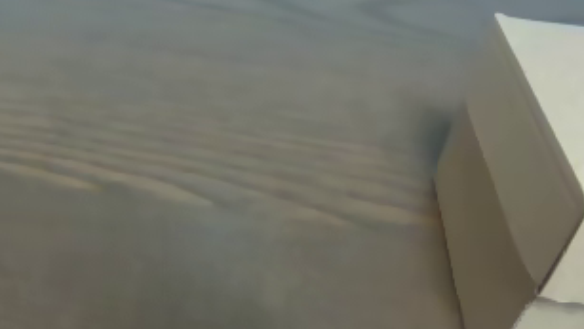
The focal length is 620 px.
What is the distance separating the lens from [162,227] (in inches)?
12.00

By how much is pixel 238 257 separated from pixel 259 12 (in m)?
0.25

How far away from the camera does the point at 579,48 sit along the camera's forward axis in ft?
0.91

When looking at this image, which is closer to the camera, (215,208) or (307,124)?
(215,208)

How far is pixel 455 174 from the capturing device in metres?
0.32

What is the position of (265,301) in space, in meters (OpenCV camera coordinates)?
(-0.013, 0.063, 0.279)

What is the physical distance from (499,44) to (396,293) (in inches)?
4.74

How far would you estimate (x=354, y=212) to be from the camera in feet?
1.09

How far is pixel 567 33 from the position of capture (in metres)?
0.29

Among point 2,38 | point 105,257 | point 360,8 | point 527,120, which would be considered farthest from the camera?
point 360,8

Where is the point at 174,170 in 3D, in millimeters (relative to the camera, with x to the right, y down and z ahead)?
(-66, 3, 338)

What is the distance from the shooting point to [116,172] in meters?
0.33

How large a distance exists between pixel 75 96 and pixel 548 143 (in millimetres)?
273

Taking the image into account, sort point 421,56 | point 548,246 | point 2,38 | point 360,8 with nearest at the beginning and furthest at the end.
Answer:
point 548,246
point 2,38
point 421,56
point 360,8

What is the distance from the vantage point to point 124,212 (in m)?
0.31

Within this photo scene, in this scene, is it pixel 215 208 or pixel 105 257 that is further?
pixel 215 208

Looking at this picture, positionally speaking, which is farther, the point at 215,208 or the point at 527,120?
the point at 215,208

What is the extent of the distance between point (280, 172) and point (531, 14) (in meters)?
0.31

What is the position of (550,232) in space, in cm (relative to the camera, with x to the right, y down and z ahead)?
(8.5, 2.3, 21.2)

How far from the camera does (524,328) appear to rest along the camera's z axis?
0.766 ft

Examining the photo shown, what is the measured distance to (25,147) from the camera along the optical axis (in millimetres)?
335

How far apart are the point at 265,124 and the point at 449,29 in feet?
0.67

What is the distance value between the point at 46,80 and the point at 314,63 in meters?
0.18
